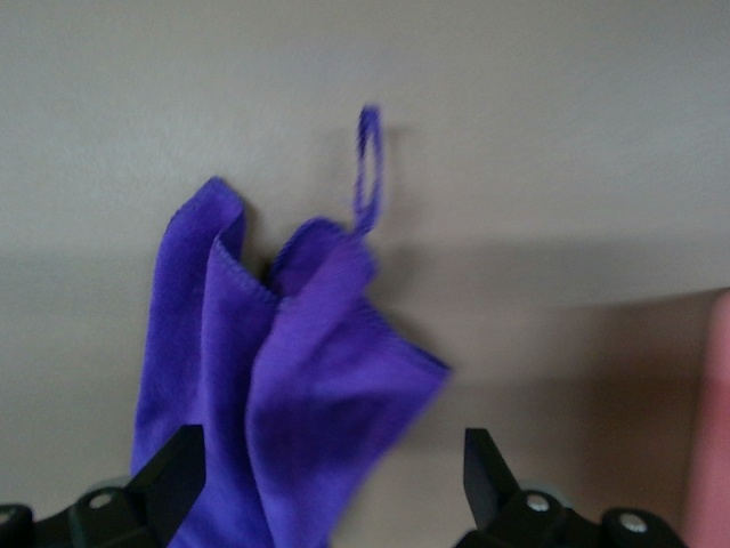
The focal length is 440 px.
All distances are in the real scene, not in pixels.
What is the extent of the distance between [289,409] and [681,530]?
0.21 meters

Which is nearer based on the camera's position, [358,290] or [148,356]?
[358,290]

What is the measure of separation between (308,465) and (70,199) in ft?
0.56

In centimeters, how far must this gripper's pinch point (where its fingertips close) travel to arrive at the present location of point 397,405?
4.7

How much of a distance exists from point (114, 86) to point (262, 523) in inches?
8.29

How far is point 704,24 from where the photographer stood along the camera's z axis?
0.612ft

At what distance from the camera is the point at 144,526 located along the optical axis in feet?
0.30

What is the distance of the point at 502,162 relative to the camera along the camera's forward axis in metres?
0.20

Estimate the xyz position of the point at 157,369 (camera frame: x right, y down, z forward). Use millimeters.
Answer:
(-100, 45, 209)

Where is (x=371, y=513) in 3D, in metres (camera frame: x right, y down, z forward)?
(0.002, 0.125, 0.231)

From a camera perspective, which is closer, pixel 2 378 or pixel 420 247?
pixel 420 247

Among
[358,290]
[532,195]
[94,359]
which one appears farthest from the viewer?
[94,359]

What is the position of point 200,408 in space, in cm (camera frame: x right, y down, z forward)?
(-8.1, 6.4, 21.3)

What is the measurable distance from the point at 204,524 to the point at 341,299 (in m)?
0.13

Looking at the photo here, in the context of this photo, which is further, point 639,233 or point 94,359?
point 94,359

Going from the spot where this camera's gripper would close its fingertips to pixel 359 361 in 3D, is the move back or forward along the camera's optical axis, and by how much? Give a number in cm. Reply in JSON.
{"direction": "forward", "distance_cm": 2.9}

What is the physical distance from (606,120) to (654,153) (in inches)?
1.04

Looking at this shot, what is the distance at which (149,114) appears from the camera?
0.664 ft

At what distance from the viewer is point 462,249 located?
8.13 inches

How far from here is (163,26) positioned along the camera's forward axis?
0.643 feet

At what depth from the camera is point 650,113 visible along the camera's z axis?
0.634ft

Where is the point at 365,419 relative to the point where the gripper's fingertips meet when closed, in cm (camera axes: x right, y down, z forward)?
(1.0, 0.6, 3.8)

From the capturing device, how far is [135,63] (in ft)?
0.65

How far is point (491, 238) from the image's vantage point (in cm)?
20.5

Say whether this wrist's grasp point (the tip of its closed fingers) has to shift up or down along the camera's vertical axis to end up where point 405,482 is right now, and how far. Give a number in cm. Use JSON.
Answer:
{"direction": "down", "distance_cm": 4.7}

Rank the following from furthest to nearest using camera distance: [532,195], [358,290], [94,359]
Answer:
1. [94,359]
2. [532,195]
3. [358,290]

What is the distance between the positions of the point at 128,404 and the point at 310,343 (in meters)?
0.12
